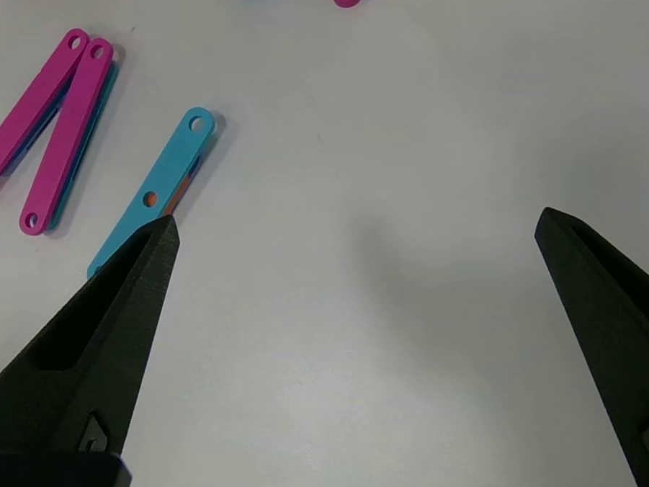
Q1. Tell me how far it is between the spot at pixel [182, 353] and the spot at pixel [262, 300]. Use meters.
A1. 0.054 m.

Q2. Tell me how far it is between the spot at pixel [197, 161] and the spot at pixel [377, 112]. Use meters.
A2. 0.106 m.

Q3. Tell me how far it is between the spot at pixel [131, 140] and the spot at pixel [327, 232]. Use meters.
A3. 0.139 m.

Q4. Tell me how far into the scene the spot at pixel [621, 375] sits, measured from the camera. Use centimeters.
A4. 8.9 cm.

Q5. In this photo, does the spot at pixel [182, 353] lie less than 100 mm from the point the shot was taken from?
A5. No.

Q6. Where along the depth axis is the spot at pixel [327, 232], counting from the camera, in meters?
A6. 0.246 m.

